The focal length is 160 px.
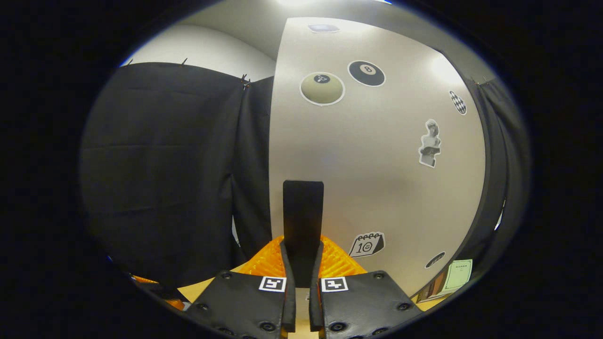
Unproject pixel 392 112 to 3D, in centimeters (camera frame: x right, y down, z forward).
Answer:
(9.7, -7.3, 12.8)

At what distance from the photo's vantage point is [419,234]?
5.24 inches

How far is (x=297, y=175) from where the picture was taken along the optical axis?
0.143 m

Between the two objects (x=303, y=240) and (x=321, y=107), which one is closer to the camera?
(x=303, y=240)

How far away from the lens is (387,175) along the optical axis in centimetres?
13.4

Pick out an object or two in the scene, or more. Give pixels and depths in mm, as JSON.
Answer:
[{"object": "handle", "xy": [303, 221], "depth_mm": 108}]

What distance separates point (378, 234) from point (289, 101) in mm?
188

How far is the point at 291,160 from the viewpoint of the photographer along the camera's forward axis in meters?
0.143

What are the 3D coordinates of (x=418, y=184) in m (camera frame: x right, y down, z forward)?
(0.129, 0.015, 0.130)

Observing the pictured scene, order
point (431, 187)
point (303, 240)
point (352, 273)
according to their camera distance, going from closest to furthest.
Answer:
1. point (352, 273)
2. point (303, 240)
3. point (431, 187)

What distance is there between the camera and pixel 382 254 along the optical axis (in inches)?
5.49

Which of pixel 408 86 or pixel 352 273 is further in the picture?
pixel 408 86

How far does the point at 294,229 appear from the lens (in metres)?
0.109

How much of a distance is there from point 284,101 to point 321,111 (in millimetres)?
42

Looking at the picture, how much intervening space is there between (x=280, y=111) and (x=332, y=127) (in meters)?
0.057

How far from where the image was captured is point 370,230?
5.49 inches

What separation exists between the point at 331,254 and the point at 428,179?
0.142 metres

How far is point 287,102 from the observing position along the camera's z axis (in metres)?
0.141
